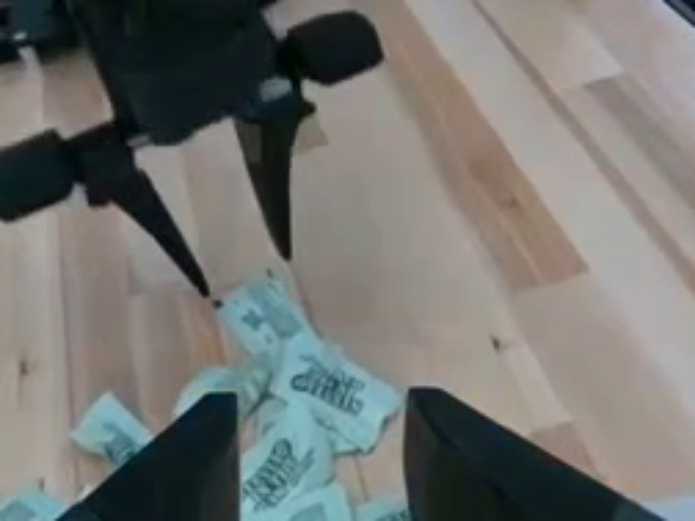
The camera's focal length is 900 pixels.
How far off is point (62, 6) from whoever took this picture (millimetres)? 664 mm
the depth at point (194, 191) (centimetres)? 52.6 cm
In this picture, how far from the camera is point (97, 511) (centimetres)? 7.0 cm
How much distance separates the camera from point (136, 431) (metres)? 0.395 m
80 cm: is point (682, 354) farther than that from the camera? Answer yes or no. no
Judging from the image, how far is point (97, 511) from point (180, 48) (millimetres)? 286 mm
